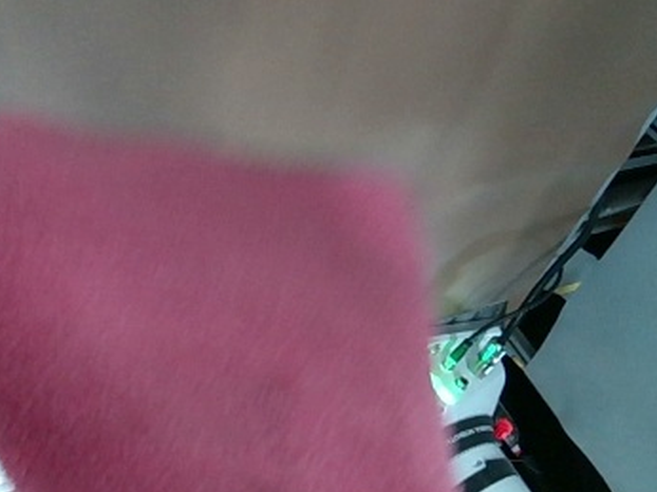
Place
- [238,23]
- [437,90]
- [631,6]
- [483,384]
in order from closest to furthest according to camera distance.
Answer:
[238,23] < [437,90] < [631,6] < [483,384]

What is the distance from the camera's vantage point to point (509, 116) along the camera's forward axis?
69.6cm

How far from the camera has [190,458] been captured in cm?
16.0

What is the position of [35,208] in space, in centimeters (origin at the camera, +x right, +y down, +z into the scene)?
(-7.3, -0.9, 17.6)

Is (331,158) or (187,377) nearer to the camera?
(187,377)

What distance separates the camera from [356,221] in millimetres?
204

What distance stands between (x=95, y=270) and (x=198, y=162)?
4.3 centimetres

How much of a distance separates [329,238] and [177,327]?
1.91 inches

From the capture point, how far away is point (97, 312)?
0.557ft

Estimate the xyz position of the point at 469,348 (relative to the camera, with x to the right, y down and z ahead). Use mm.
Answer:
(184, 135, 988)

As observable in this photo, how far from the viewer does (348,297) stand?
7.52 inches

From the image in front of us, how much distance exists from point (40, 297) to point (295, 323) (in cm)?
6.1

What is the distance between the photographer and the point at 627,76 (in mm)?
740

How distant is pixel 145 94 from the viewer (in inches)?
18.70

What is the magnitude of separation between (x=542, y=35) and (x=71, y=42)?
1.284ft

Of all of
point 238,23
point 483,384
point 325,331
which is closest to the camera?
point 325,331

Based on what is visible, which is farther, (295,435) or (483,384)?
(483,384)

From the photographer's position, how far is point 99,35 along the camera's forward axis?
1.408 ft

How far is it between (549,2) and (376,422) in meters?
0.512

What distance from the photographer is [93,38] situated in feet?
1.405

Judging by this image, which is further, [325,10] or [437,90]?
[437,90]

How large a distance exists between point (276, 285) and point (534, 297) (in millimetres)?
912

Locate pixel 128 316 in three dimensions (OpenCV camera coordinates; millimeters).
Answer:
(-48, 17, 172)
